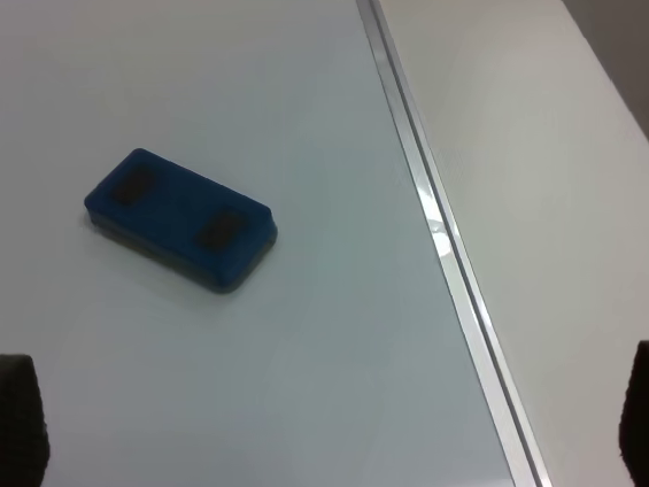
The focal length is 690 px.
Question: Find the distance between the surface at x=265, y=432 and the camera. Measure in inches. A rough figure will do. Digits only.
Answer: 14

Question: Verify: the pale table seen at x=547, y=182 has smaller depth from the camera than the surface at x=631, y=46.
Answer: Yes

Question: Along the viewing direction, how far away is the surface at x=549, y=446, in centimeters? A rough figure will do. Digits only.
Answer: 34

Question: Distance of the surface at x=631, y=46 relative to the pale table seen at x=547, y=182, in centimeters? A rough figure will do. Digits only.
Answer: 50

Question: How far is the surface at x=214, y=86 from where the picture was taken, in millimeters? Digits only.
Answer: 517

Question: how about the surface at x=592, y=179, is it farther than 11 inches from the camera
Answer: Yes

